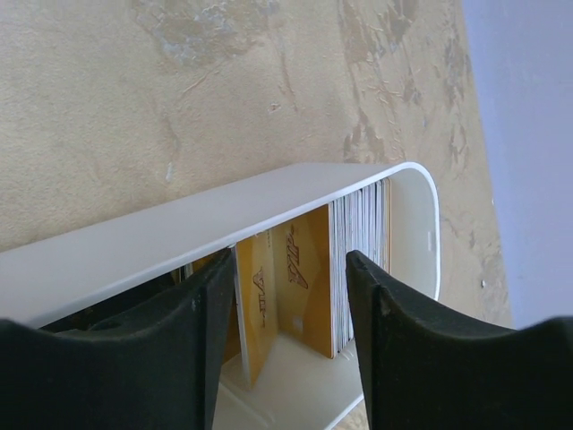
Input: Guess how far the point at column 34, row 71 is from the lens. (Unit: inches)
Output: I'd say 5.1 inches.
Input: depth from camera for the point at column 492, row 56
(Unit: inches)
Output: The depth is 14.4 inches.
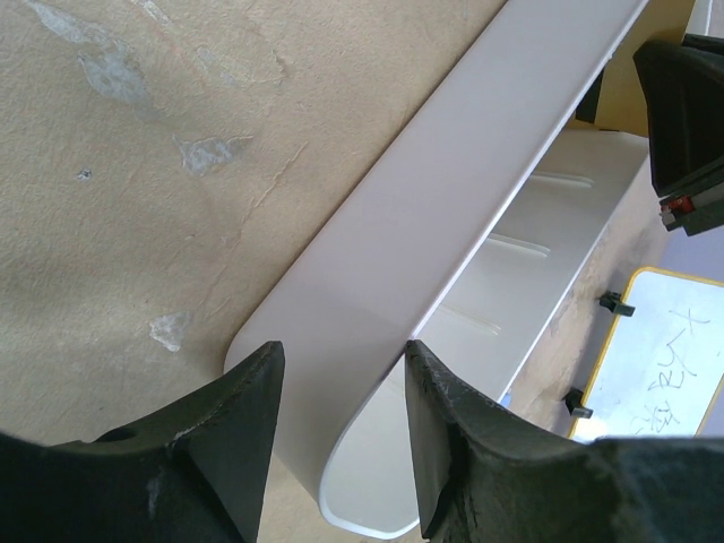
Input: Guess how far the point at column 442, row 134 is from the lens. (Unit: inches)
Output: I'd say 7.9 inches.
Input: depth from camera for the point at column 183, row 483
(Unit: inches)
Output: The depth is 2.5 inches.
